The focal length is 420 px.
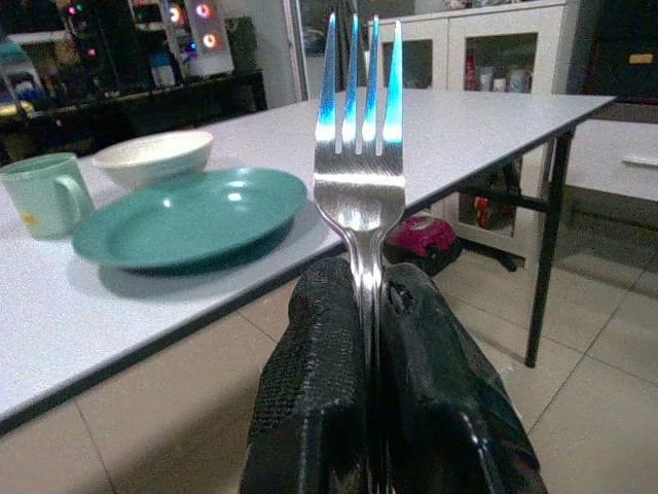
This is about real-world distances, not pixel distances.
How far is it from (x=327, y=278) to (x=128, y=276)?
327mm

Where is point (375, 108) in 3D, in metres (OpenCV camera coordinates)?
(0.014, -0.042, 0.128)

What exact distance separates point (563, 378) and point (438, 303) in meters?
1.123

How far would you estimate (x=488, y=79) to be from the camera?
128.8 cm

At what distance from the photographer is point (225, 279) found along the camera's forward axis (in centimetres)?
34.0

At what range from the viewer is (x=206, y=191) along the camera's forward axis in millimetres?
486

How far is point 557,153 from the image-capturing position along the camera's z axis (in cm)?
83.3

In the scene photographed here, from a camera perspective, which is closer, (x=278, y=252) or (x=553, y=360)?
(x=278, y=252)

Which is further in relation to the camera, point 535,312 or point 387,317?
point 535,312

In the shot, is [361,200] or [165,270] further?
[165,270]

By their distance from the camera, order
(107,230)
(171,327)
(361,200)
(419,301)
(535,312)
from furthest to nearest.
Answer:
1. (535,312)
2. (107,230)
3. (171,327)
4. (361,200)
5. (419,301)

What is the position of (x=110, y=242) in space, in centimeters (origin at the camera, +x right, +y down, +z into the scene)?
(-20.6, -0.6, 39.1)

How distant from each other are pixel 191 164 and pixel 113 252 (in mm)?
163

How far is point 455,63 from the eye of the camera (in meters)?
1.306

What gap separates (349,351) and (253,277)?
11.09 inches

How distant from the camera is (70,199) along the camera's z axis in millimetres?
446

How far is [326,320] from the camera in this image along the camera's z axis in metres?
0.069

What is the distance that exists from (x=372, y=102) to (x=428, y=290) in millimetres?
73

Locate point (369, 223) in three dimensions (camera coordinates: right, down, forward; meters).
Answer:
(0.010, -0.006, 0.109)

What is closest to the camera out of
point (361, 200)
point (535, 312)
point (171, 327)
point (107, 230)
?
point (361, 200)

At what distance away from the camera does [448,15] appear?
127.0 cm

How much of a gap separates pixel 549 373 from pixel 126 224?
101.4 cm

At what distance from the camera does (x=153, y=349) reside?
0.940 feet
